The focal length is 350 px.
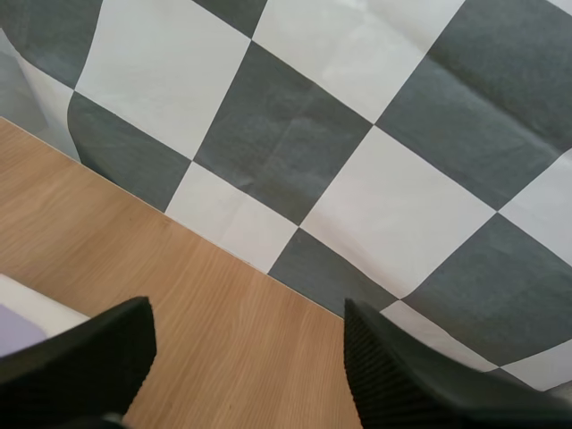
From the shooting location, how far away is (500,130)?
319mm

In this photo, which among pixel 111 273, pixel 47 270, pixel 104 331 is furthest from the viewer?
pixel 111 273

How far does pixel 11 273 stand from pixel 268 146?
0.914 feet

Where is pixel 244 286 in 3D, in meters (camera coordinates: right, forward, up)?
(-0.054, 0.429, -0.085)

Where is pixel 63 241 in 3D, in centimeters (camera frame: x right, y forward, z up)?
(-23.2, 35.5, -2.5)

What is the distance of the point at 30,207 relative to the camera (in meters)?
0.360

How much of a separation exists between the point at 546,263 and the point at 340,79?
282mm

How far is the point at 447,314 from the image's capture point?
416 millimetres

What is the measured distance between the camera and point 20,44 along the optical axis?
385mm

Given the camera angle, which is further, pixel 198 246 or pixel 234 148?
pixel 198 246

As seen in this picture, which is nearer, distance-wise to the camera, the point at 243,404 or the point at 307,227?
the point at 243,404

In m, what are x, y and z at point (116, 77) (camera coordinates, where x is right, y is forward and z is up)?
(-0.194, 0.389, 0.160)

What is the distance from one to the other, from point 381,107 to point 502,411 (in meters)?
0.330

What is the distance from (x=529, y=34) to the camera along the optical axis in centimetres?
28.1

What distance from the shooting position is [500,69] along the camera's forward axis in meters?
0.298

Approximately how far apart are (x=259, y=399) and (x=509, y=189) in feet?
1.065

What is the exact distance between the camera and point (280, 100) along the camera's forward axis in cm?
37.3

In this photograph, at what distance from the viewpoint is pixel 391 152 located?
360 millimetres

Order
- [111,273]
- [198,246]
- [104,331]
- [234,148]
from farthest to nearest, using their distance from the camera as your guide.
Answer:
[198,246]
[234,148]
[111,273]
[104,331]

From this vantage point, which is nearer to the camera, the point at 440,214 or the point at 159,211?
the point at 440,214

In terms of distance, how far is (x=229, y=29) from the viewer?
349 millimetres

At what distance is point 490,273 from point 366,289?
0.140 meters
